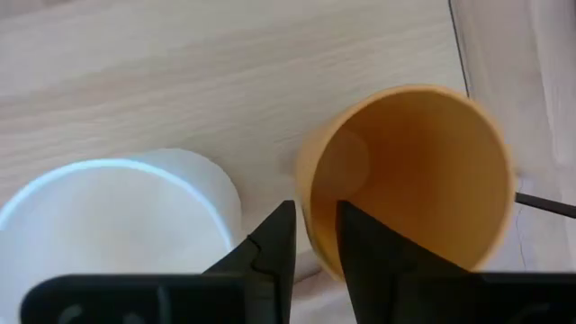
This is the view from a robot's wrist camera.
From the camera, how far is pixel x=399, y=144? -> 15.9 cm.
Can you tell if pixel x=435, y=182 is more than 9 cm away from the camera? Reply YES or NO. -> YES.
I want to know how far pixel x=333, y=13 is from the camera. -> 19.1 cm.
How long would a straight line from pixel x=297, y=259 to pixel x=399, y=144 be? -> 11.0 cm.
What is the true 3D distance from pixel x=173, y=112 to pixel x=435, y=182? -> 15.7 cm.
